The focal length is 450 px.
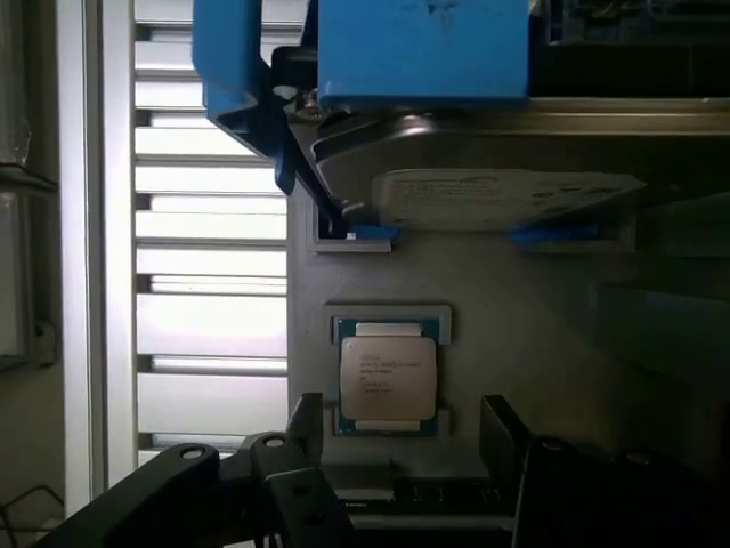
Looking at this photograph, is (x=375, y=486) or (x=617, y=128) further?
(x=375, y=486)

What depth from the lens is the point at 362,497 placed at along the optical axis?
0.19 m

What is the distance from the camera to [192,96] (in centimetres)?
21.4

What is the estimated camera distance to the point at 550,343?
20.9 cm

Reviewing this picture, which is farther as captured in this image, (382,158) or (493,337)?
(493,337)

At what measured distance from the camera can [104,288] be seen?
0.726 feet

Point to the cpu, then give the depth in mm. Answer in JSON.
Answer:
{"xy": [388, 380], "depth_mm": 198}

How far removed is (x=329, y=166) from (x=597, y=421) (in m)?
0.19

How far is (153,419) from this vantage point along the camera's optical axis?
223 mm

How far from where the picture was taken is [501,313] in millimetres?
208

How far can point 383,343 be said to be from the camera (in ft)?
0.65

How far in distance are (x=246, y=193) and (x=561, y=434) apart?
0.619 ft

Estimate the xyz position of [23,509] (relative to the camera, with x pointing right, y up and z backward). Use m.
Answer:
(-0.839, -0.567, -1.095)

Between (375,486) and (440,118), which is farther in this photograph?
(375,486)

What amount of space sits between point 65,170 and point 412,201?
0.607ft

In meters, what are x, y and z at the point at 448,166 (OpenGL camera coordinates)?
(0.016, 0.021, -0.084)

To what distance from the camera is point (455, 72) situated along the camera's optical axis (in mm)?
54

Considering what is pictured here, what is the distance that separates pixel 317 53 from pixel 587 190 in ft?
0.24
